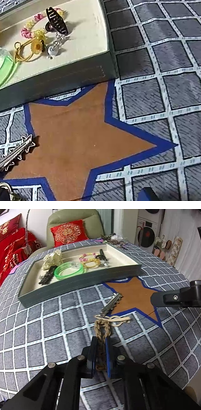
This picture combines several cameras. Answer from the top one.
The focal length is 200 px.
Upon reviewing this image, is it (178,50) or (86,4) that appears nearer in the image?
(178,50)

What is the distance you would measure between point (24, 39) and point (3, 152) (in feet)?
0.588

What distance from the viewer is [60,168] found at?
0.503 feet

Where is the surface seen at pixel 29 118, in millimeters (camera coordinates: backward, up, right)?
(-193, -17, -72)

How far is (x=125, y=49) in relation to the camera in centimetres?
21.0

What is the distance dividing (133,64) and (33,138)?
0.120m

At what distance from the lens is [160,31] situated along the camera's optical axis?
21.2 cm

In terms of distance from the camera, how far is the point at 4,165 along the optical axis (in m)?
0.164

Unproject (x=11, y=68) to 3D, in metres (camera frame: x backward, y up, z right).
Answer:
(-0.245, 0.046, -0.115)

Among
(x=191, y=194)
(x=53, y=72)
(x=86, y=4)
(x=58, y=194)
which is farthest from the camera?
(x=86, y=4)

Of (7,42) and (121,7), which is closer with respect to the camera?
(121,7)

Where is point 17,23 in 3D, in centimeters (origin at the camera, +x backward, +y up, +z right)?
(-33.0, 15.1, -14.7)

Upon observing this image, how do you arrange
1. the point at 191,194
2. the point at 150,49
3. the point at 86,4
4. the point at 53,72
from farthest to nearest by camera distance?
the point at 86,4 → the point at 150,49 → the point at 53,72 → the point at 191,194

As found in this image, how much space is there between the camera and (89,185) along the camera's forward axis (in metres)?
0.139

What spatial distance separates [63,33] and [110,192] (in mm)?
200

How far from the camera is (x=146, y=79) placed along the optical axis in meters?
0.180

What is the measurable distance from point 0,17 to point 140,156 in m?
0.339

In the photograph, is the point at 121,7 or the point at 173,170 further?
the point at 121,7

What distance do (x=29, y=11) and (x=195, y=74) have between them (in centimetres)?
29.1

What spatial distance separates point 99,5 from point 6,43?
0.168m

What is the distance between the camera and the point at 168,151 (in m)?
0.138

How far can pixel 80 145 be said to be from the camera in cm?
16.0

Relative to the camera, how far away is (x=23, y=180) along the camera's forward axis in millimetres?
156
